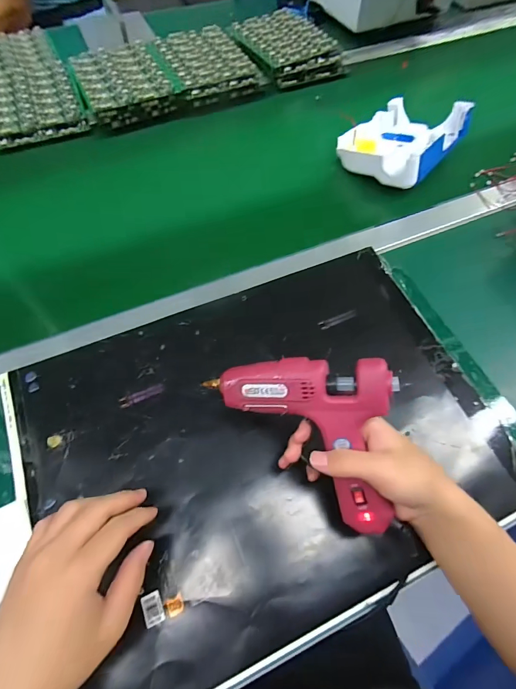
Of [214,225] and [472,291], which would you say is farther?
[214,225]

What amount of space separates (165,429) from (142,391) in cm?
5.3

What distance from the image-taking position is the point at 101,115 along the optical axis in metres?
0.597

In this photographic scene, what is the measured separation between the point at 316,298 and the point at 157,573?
1.127 feet

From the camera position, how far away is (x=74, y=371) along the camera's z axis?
0.417m

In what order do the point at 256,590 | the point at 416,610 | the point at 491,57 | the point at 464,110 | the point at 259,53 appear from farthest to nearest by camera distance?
the point at 491,57 → the point at 416,610 → the point at 259,53 → the point at 464,110 → the point at 256,590

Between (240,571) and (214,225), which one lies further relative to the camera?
(214,225)

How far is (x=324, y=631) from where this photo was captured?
1.064ft

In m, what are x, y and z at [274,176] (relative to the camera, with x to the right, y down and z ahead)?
(0.025, -0.258, 0.560)

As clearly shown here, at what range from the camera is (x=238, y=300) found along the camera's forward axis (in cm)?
46.2

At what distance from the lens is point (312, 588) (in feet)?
1.109

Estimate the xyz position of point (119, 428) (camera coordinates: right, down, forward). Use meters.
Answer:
(-0.149, 0.090, 0.394)

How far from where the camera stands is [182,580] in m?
0.334

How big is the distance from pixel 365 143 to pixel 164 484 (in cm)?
57.6

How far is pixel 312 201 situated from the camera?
0.576 metres

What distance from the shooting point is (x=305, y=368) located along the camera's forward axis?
30.7 centimetres

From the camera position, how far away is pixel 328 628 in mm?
326

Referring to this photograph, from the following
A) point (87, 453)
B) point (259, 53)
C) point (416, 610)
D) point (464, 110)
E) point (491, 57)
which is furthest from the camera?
point (491, 57)

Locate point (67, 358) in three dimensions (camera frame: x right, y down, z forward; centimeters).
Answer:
(-22.1, 1.7, 42.3)

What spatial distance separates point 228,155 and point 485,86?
59.26 inches

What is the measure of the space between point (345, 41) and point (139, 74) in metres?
0.519

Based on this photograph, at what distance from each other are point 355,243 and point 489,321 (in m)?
0.199
